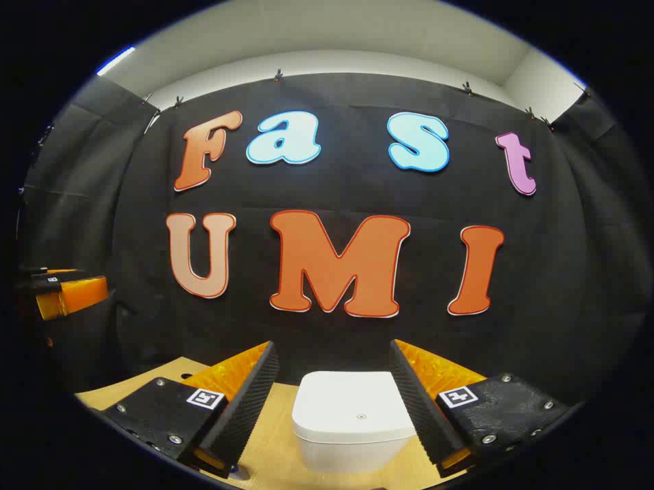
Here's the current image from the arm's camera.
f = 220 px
Q: Could you tell me how far apart the point at (372, 184) and the point at (244, 169) really are?
A: 36.4 cm.
Q: What's the camera's distance to the point at (244, 169)?
A: 56.4 cm.
Q: how far away is the point at (223, 320) from the point at (367, 153)
A: 69.0 cm.
Q: Given 32 cm, is the point at (206, 173) nearer the camera than that?
A: No.
Q: Determine whether the point at (367, 153) is located at a distance greater than 23 cm from the camera.
A: Yes.
Q: Tell me the distance between the point at (206, 173) and the point at (367, 169).
A: 49.1 cm.
